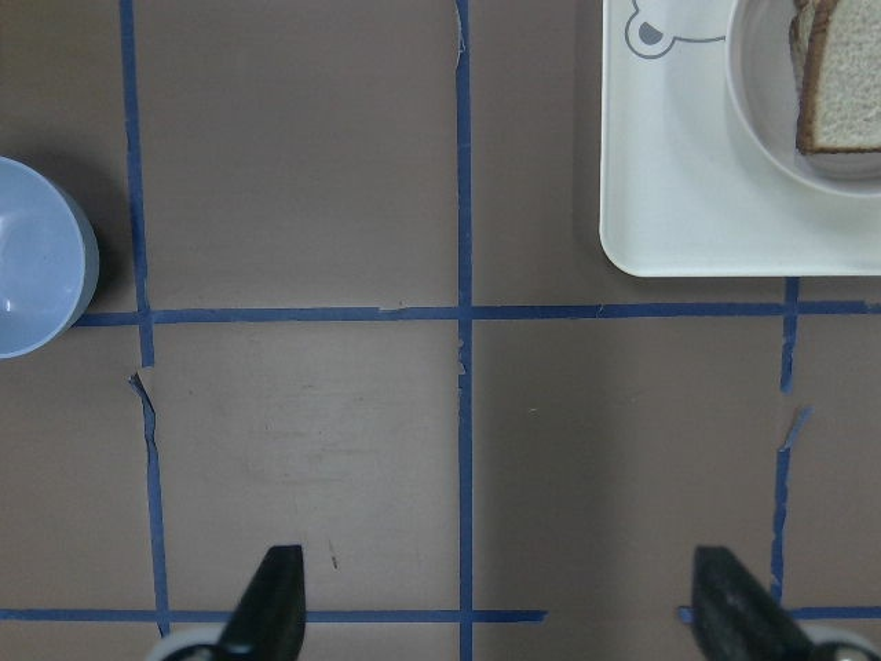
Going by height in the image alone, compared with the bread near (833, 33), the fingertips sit lower.
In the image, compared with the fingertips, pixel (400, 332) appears higher.
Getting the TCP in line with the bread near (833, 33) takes 23.8 cm right and 22.2 cm up.
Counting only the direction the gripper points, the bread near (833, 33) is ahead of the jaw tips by 28.0 cm.
